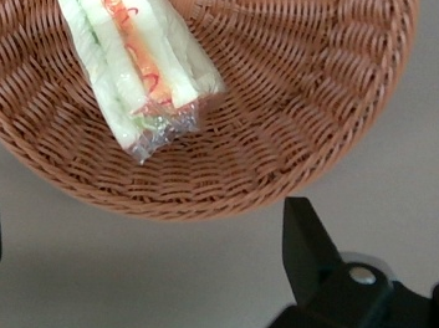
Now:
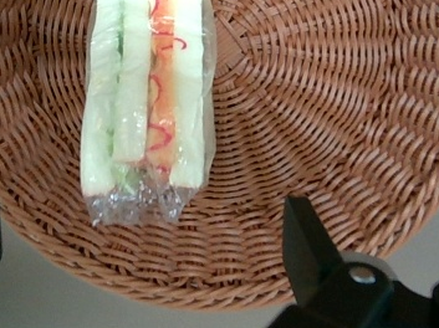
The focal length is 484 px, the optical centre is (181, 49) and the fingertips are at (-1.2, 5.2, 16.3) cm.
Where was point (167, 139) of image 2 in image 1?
[156, 79]
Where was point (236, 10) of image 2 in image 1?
out of view
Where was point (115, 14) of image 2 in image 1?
[81, 20]
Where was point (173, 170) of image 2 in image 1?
[173, 97]
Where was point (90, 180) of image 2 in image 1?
[123, 137]
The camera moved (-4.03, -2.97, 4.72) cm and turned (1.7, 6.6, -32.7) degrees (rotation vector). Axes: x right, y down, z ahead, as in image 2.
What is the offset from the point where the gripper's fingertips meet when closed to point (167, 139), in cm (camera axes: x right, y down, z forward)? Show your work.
In image 1: (156, 79)
Lens distortion: small
Corrected for the turn = (156, 79) rotated by (-1.7, -6.6, 32.7) degrees = (86, 59)
Disparity in x = 86 − 167 = -81 px
Pixels from centre = 86 − 181 = -95 px
Depth = (focal length × move right − pixels from centre × move ahead) / disparity = (484 × (-4.03) − (-95) × 4.72) / (-81) = (-1950.52 − (-448.4)) / (-81) = -1502.12 / (-81) = 18.5 cm
Right of the camera = (x − centre x) × depth / focal length = (167 − 181) × 18.5 / 484 = -0.5 cm
Down from the camera = (y − centre y) × depth / focal length = (139 − 49) × 18.5 / 484 = 3.4 cm
Offset = (right, down, depth) − fingertips = (-0.5, 3.4, 18.5) − (-1.2, 5.2, 16.3) = (0.7, -1.8, 2.2) cm
Would the fingertips close on that exact spot? no
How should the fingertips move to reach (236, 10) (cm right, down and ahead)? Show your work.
In image 1: out of view, so can't triangulate
Depth ≈ 28.0 cm
Right of the camera = (x − centre x) × depth / focal length = (236 − 181) × 28.0 / 484 = 3.2 cm
Down from the camera = (y − centre y) × depth / focal length = (10 − 49) × 28.0 / 484 = -2.3 cm
Offset = (right, down, depth) − fingertips = (3.2, -2.3, 28.0) − (-1.2, 5.2, 16.3) = (4.4, -7.5, 11.7) cm
Would the fingertips close on that exact spot? no
